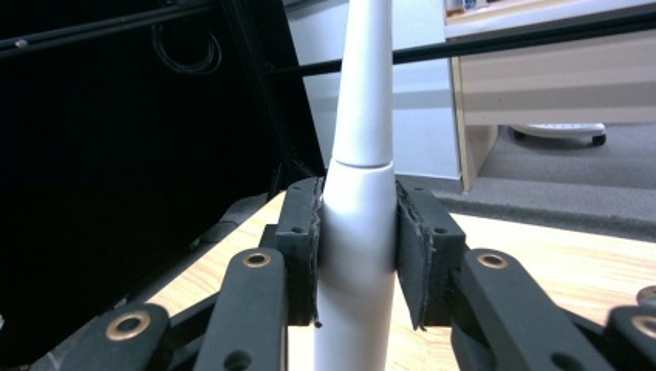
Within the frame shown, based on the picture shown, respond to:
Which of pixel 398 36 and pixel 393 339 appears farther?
pixel 398 36

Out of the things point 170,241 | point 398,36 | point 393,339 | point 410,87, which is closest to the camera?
point 393,339

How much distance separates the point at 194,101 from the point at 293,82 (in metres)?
0.349

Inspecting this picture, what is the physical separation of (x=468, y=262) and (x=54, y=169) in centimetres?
93.1

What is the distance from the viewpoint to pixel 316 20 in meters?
1.422

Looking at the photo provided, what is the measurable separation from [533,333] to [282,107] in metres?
1.260

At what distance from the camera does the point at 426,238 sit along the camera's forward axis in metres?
0.076

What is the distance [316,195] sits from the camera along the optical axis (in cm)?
9.6

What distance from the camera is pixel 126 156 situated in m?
0.870

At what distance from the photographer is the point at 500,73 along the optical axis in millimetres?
1173

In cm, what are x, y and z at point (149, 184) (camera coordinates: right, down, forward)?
(-49.2, -0.1, 92.6)

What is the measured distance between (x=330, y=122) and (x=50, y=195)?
3.870ft

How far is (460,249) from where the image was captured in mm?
73

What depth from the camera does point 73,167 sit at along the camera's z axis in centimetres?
77.5

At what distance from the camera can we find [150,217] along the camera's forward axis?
93.6 centimetres

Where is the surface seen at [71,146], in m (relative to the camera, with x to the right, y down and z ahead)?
(-0.589, -0.090, 0.769)

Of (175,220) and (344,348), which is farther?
(175,220)

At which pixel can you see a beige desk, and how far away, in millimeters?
(557,93), 1107 millimeters

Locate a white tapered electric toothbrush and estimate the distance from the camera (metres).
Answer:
(359,209), 0.087 metres
